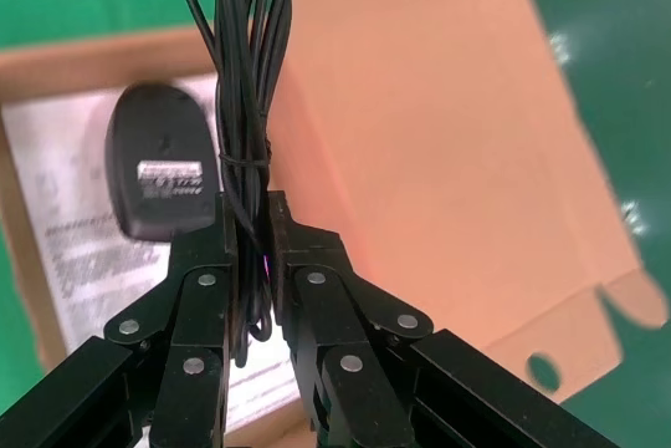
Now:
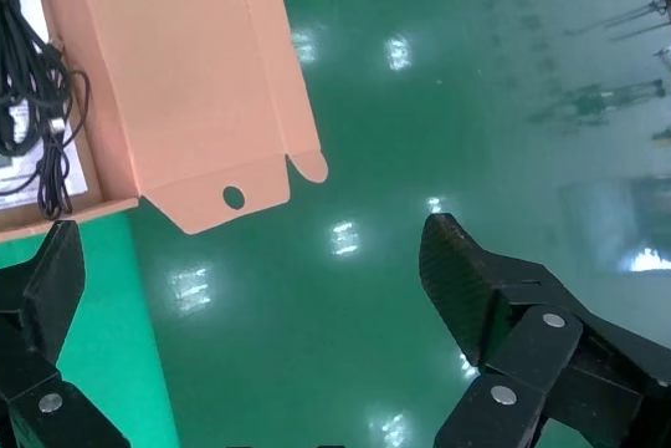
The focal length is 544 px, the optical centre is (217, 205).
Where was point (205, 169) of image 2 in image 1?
[496, 334]
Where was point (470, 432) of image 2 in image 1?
on the gripper
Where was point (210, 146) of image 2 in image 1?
[497, 296]
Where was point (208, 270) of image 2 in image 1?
out of view
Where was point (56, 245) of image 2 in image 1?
on the gripper
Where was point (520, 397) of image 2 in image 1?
on the gripper
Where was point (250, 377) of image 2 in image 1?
out of view
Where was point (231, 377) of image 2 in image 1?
out of view
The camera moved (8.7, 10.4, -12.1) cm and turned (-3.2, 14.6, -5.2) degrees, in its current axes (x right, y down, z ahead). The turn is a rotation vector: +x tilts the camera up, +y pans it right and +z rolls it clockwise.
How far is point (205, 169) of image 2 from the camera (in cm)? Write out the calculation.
Match in image 1: (496, 334)
Lens distortion: small
Without the rotation = (496, 334) rotated by (3.2, -14.6, 5.2) degrees = (326, 309)
Parallax in y = 309 - 169 = 140 px
Pixels from centre = 309 - 205 = 104 px
Depth = (focal length * move down - pixels from centre * move ahead) / parallax = (544 * 10.4 - 104 * (-12.1)) / 140 = (5657.6 - (-1258.4)) / 140 = 6916 / 140 = 49.4 cm
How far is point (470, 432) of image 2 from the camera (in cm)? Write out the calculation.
Match in image 1: it moves with the camera, so can't triangulate
Depth ≈ 7.4 cm
